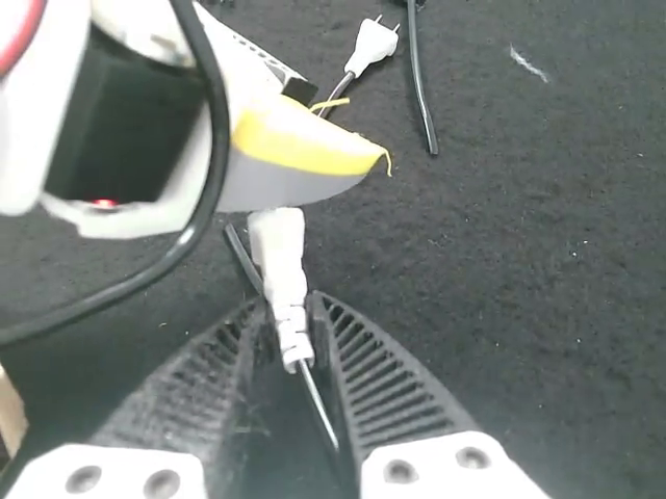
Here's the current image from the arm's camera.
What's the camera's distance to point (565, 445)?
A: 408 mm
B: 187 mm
B
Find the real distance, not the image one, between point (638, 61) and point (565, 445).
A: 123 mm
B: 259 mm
B
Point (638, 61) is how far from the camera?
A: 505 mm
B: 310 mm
B
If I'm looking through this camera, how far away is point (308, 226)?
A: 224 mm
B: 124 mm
A
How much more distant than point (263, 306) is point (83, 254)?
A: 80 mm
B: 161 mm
A
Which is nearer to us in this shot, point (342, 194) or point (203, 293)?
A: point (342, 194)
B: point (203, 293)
B
